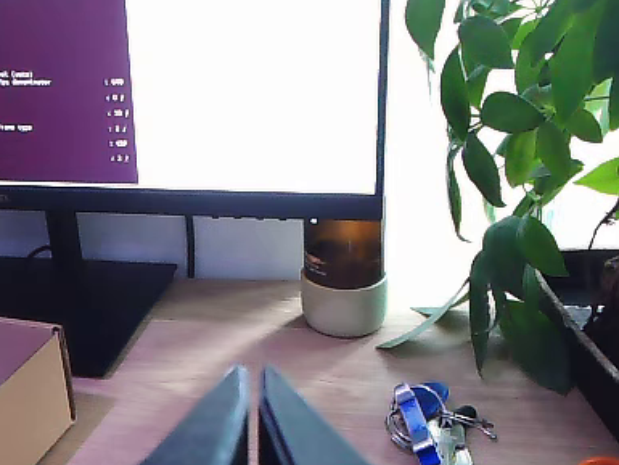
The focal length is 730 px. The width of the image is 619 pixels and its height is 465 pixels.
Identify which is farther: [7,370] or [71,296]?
[71,296]

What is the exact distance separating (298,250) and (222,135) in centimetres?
20.0

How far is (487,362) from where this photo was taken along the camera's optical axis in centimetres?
52.8

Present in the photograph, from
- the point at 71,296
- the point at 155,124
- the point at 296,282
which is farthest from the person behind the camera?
the point at 296,282

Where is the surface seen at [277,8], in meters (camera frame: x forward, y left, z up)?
(0.443, 0.020, 0.136)

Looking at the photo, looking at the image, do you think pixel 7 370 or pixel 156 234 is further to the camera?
pixel 156 234

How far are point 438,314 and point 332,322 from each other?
0.079 m

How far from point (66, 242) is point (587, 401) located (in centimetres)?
42.3

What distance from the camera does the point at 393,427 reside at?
17.60 inches

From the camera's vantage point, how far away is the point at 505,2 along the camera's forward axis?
1.496 ft

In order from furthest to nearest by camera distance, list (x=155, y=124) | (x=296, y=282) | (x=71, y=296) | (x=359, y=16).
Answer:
1. (x=296, y=282)
2. (x=71, y=296)
3. (x=155, y=124)
4. (x=359, y=16)

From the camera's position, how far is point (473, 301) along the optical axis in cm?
52.4

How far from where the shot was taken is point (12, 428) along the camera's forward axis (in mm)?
380

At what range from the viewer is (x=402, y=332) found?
56.7cm

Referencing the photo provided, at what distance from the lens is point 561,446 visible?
0.440 m

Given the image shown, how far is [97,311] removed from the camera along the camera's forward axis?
575 millimetres

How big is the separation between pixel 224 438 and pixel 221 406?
0.011 metres

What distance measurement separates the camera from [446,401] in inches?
18.89

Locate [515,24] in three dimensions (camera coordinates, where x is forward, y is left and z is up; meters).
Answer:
(0.456, -0.123, 0.125)

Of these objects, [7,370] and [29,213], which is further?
[29,213]

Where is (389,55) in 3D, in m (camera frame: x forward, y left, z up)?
(0.447, -0.048, 0.107)

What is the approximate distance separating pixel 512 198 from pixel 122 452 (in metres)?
0.312

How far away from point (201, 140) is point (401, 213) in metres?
0.220
